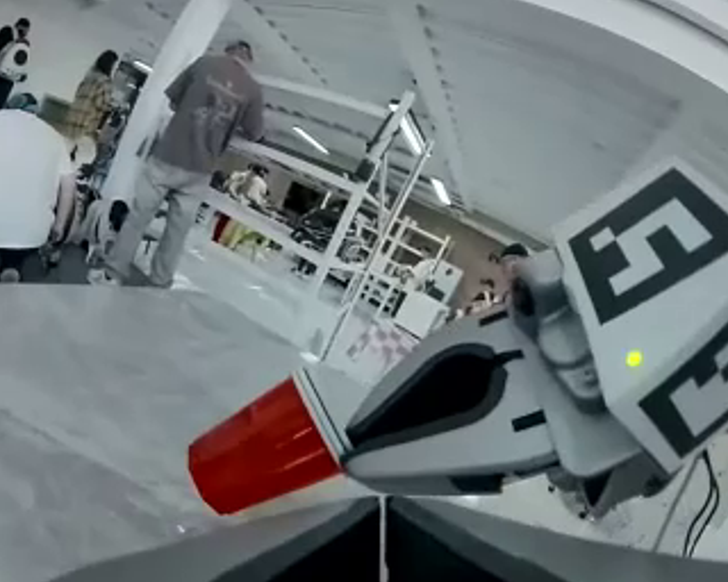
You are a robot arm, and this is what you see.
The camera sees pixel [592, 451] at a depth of 9.3cm.
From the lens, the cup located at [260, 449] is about 16.3cm away.
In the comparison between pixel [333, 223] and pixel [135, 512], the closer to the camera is pixel [135, 512].
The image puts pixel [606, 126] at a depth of 206.9cm.
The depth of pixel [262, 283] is 250.9cm.
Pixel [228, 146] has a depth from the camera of 188.5cm.
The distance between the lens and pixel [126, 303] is 40.0cm.
